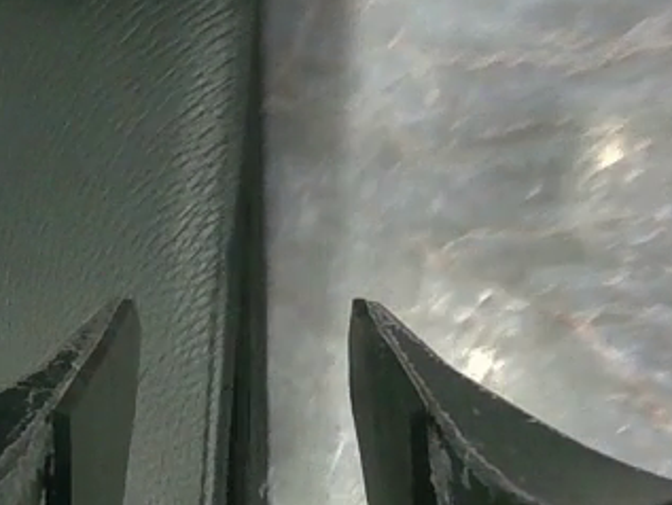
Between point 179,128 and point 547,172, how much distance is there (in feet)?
0.280

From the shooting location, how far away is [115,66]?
0.623 feet

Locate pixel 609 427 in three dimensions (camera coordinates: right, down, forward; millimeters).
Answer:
(65, 42, 209)

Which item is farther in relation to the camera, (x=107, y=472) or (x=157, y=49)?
(x=157, y=49)

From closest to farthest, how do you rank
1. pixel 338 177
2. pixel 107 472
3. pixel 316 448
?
pixel 107 472, pixel 338 177, pixel 316 448

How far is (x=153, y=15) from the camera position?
0.185 metres

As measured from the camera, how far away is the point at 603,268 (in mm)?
197

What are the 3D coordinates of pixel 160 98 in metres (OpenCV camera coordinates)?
(-0.041, -0.036, 0.190)

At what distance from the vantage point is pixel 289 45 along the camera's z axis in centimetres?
19.5

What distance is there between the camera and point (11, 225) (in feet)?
0.670

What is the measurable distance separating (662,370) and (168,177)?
0.407 ft

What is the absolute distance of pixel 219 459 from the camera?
21.7cm

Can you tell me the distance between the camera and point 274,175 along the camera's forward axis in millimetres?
206

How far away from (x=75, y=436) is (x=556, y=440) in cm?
5.2

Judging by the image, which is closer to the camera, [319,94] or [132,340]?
[132,340]

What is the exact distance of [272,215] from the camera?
0.209 meters

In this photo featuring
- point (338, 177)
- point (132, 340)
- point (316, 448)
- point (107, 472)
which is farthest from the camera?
point (316, 448)

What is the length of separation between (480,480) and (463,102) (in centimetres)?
12.9

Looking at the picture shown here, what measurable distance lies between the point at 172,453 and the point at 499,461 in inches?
5.87

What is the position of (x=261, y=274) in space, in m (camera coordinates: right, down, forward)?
(-0.019, 0.006, 0.215)

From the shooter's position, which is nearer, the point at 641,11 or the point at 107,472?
the point at 107,472

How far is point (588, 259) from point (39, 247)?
133 millimetres

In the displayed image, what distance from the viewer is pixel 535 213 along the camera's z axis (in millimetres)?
196
